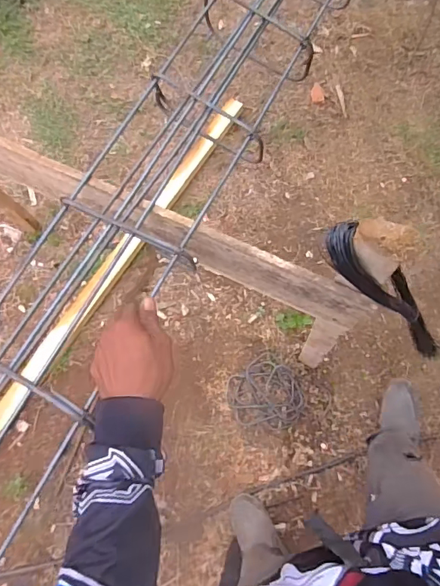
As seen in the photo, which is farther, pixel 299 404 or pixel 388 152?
pixel 388 152

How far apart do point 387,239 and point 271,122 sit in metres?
1.25

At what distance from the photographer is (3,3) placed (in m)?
1.68

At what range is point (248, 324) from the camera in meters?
1.39

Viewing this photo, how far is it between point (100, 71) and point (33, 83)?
23.7cm

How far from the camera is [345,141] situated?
1550 mm

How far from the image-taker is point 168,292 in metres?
1.43

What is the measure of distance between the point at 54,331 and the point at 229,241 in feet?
3.27

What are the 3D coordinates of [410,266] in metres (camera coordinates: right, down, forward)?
(0.598, -0.086, 1.403)

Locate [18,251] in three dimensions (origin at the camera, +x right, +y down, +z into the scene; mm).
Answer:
(-634, -138, 1497)

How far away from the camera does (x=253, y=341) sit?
1.38m

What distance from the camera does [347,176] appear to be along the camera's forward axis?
4.937ft

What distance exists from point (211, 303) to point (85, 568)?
1055 millimetres

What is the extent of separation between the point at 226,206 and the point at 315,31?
0.78 meters

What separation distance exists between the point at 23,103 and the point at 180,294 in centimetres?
90.5

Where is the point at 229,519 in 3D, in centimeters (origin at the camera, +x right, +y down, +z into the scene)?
(2.9, 60.8, 129.5)

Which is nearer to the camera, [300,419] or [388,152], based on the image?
[300,419]

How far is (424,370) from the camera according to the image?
1356 millimetres

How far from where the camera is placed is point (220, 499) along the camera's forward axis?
4.278ft

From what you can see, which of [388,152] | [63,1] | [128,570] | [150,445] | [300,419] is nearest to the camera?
[128,570]

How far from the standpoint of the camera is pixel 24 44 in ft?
5.47

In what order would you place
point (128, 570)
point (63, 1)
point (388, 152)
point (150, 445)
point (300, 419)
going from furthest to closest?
point (63, 1), point (388, 152), point (300, 419), point (150, 445), point (128, 570)

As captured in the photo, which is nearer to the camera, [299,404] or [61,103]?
[299,404]
